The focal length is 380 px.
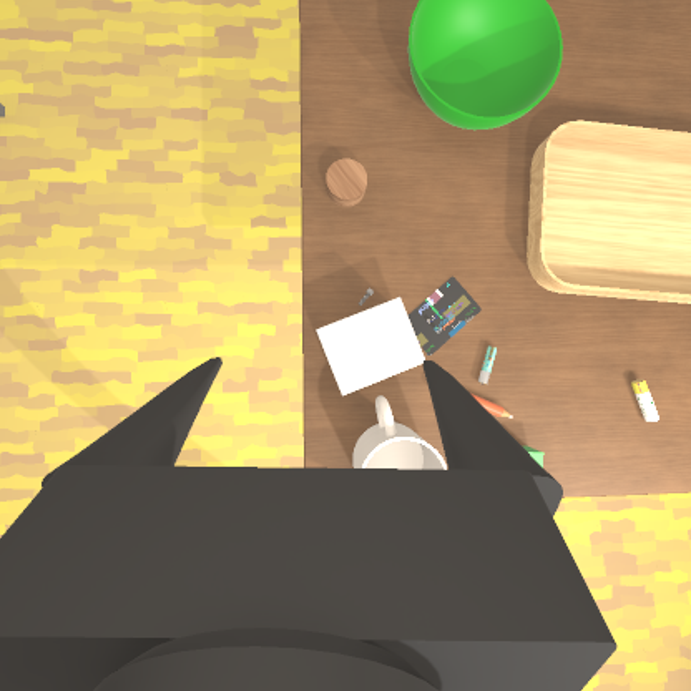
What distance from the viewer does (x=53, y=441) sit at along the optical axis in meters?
1.215

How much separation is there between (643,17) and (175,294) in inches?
48.87

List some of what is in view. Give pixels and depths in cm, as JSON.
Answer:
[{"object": "tray", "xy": [648, 215], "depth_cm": 46.4}, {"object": "card", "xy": [442, 316], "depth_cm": 44.9}, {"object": "battery", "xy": [487, 364], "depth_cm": 43.9}, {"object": "cylinder", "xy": [346, 181], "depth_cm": 42.9}, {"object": "bowl", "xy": [484, 47], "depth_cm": 45.7}, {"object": "box", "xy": [371, 346], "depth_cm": 39.2}]

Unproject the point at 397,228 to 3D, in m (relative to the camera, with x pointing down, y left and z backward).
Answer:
(-0.139, -0.063, -0.452)

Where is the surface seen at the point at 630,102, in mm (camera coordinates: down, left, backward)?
(-306, -360, -473)

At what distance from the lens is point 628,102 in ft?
1.551

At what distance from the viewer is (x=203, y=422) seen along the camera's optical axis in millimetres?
1238

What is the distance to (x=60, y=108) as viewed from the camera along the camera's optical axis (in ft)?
4.141

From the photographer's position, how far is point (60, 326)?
1.231m

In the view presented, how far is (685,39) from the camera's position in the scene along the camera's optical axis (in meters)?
0.480

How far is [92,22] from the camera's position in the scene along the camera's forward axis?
1.280 metres

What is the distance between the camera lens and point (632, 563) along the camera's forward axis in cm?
128.3

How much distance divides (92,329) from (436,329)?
1.213m
